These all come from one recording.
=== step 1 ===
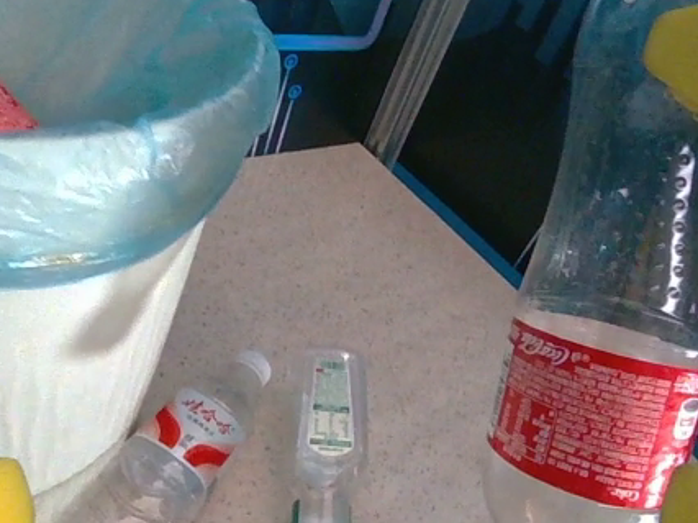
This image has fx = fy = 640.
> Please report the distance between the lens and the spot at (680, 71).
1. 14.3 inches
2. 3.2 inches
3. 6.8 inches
3.
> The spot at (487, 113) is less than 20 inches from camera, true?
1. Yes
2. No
2.
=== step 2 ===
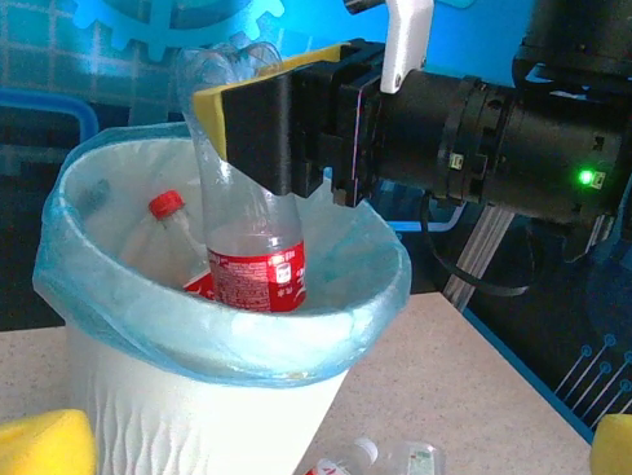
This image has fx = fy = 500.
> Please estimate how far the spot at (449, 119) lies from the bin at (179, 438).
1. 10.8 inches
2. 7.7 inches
1.
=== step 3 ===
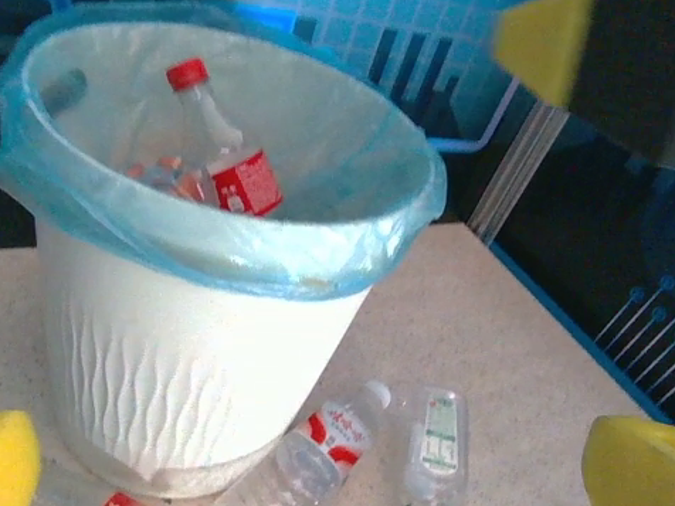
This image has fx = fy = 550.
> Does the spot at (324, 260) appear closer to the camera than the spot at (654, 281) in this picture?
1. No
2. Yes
2.
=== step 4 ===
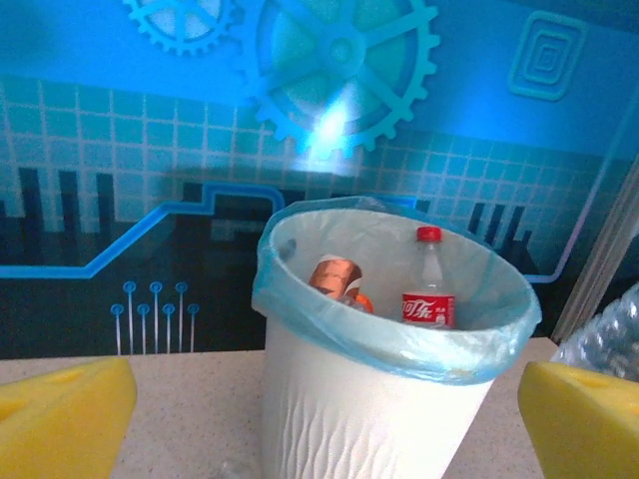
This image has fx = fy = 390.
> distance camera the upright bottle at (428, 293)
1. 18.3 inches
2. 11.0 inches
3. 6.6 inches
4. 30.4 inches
1.
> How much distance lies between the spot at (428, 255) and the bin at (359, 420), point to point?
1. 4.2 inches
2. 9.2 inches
2.
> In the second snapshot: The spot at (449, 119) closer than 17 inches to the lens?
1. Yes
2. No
1.
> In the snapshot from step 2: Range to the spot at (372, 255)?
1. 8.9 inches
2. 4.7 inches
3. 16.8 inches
3.
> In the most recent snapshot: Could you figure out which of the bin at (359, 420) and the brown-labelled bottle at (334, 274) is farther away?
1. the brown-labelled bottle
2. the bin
1.
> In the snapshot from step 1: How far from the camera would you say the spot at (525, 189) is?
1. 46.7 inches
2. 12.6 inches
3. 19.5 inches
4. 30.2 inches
4.
